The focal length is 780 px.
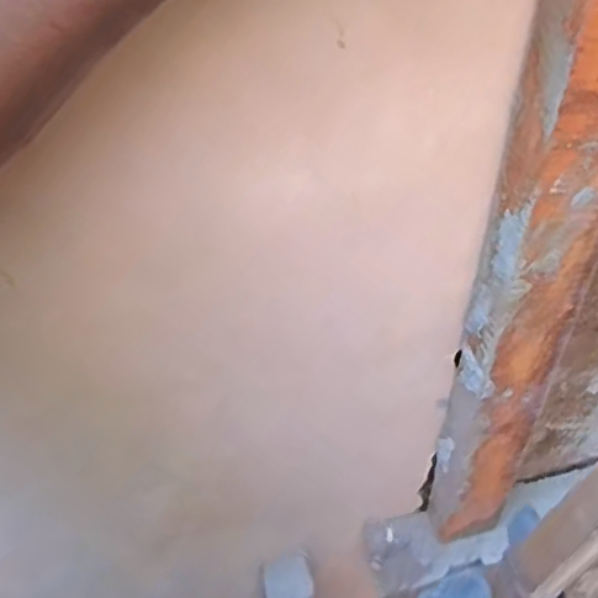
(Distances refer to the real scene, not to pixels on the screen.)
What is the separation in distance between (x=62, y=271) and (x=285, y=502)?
0.986 feet

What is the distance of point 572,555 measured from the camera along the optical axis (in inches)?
11.64

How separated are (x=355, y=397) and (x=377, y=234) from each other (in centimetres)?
15.7

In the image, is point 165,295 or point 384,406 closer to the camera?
point 165,295

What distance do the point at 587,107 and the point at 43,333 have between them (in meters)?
0.27

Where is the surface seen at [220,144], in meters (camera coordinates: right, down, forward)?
(-0.032, -0.065, 0.348)

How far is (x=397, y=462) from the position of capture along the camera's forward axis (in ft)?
1.96

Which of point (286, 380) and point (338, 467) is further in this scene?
point (338, 467)

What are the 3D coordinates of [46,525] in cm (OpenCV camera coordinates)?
(-16.5, 15.2, 53.9)

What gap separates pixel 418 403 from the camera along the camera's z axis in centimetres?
54.4

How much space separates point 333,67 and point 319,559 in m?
0.47

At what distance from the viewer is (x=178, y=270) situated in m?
0.39

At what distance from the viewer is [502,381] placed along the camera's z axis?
0.47 m

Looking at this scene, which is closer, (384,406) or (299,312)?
(299,312)

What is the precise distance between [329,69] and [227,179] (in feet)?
0.22

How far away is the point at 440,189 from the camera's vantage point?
387 mm

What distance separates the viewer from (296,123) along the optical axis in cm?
35.0

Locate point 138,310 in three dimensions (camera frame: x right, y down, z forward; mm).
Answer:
(-76, 6, 397)

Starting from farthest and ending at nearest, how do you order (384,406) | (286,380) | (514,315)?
(384,406) → (286,380) → (514,315)

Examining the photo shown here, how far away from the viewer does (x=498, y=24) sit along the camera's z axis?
333mm

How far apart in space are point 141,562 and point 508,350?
329 mm

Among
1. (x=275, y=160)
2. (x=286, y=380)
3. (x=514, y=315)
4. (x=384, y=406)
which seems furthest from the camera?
(x=384, y=406)

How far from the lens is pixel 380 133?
361mm
